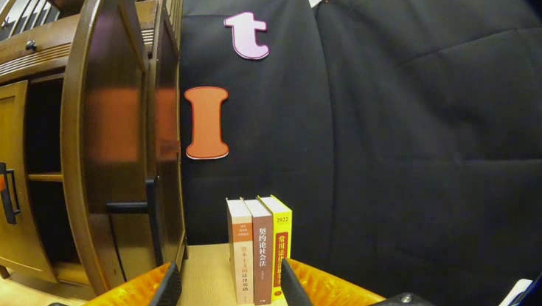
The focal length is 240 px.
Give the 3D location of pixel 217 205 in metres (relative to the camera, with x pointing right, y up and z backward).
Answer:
(-0.208, -0.241, -0.906)

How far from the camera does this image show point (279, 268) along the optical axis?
471 mm

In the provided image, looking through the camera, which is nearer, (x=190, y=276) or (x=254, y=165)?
(x=190, y=276)

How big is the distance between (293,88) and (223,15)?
0.512 metres

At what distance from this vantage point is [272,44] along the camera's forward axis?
975mm

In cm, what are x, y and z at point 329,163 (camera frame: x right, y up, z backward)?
(25.8, -5.3, -101.7)

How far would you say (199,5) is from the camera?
34.78 inches

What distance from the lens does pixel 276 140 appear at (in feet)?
3.171

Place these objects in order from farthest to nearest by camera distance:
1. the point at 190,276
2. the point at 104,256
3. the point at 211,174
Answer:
the point at 211,174
the point at 190,276
the point at 104,256

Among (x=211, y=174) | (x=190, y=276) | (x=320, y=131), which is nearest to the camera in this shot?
(x=190, y=276)

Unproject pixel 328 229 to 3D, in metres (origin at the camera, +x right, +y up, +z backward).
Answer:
(0.275, -0.391, -1.013)

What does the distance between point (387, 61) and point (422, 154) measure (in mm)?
408

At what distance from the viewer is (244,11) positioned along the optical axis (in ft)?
3.109

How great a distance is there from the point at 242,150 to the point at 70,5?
109.6 cm

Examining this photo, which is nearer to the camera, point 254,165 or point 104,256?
point 104,256

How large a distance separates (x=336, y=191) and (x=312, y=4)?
1.177 m

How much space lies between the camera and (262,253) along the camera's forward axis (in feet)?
1.460

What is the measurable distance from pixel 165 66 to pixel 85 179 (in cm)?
44.6

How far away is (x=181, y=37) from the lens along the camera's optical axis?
2.782 feet

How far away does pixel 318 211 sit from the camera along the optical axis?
100.5 centimetres

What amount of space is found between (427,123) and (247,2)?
39.75 inches

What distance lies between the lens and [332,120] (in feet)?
3.410
